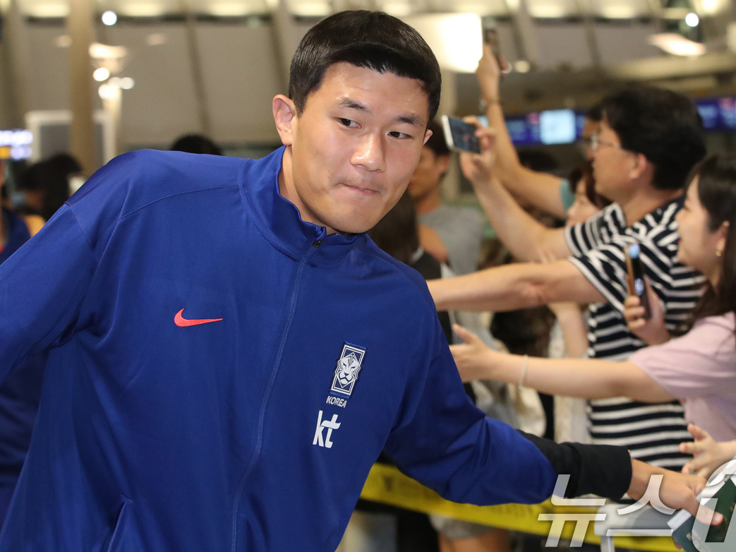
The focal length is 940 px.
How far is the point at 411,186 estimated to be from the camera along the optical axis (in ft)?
13.9

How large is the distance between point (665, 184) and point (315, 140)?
2.12 m

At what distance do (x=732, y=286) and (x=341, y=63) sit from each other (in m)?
1.61

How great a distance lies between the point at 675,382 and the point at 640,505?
0.50m

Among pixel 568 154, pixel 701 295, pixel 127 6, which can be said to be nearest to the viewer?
pixel 701 295

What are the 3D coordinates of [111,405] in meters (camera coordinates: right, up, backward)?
(-0.44, -0.22, -1.62)

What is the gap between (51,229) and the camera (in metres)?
1.55

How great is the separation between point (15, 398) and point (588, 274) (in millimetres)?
1955

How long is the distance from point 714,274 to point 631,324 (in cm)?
28

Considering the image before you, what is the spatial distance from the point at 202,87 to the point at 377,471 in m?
17.4

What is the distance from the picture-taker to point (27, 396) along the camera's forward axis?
10.5 ft

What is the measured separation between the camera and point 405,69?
162 cm

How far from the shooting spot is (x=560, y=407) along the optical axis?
366cm

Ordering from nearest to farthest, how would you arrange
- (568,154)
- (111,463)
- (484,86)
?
(111,463)
(484,86)
(568,154)

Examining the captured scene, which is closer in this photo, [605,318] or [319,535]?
[319,535]

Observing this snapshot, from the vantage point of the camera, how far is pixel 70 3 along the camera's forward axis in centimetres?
1057

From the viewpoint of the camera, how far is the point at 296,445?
171 centimetres

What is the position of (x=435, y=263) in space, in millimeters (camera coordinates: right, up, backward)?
(248, 46, -3521)

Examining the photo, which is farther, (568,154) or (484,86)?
(568,154)

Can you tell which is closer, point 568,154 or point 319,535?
point 319,535

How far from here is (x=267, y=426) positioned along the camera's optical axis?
1.66 metres

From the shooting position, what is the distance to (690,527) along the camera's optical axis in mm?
2211

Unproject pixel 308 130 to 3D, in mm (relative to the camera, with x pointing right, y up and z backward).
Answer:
(-102, 251, -1621)
